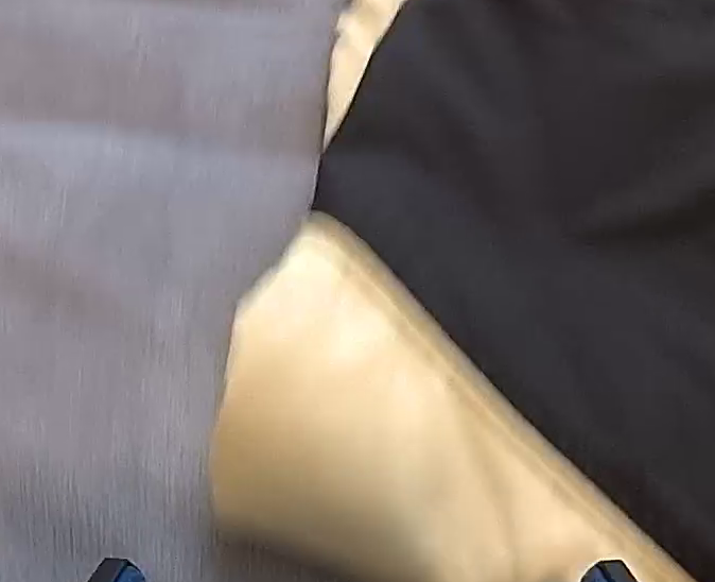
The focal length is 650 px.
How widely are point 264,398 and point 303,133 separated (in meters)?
0.114

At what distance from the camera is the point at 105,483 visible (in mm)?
148

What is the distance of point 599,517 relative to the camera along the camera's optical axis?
0.457 ft

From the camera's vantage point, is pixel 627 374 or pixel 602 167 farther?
pixel 602 167

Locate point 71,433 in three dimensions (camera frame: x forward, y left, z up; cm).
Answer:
(15.3, 7.4, -3.5)

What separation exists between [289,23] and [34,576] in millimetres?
221

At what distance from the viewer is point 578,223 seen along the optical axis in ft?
0.608

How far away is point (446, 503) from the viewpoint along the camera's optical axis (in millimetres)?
134

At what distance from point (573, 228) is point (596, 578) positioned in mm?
111

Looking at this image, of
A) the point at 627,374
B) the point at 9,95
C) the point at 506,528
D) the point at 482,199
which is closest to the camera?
the point at 506,528

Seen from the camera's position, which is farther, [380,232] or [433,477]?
[380,232]

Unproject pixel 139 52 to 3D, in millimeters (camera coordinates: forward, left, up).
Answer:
(239, 85, 98)

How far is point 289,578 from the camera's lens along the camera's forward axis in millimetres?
139

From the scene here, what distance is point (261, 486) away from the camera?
134 millimetres

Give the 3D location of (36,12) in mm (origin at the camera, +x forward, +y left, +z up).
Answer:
(255, 144, 134)

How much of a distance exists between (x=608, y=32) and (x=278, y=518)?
224mm

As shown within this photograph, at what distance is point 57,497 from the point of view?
144 mm

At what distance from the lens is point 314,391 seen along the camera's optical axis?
138 millimetres

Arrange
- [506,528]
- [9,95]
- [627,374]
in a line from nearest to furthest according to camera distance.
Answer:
[506,528] < [627,374] < [9,95]

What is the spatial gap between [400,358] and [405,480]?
2.8 cm

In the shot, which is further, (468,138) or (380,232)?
(468,138)

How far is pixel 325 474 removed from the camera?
133 millimetres

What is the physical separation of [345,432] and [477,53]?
155mm
